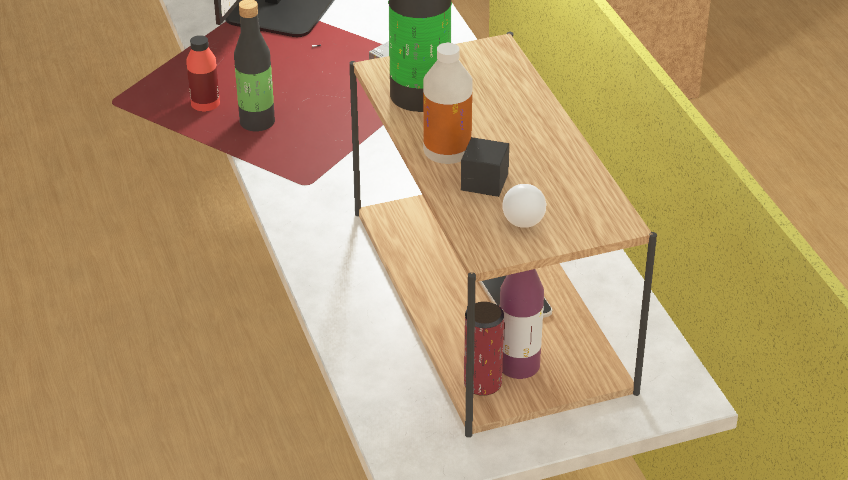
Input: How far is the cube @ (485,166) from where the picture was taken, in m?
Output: 2.21 meters.
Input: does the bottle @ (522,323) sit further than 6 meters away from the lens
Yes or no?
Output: No.
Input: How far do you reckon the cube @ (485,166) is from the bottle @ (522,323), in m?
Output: 0.23 meters.
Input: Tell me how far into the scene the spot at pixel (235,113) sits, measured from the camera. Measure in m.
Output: 2.89 meters.
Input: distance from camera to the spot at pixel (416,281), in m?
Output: 2.53 meters.
